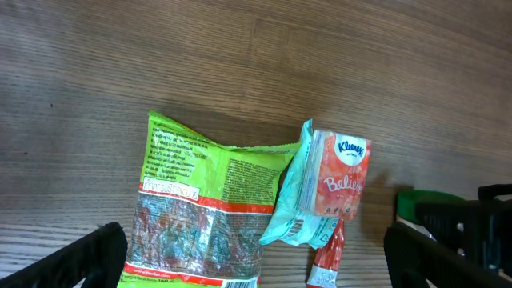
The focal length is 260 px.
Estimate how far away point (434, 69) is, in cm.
32.9
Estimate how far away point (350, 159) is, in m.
0.220
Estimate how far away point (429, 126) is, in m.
0.331
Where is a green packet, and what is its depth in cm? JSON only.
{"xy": [209, 181], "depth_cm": 23.0}
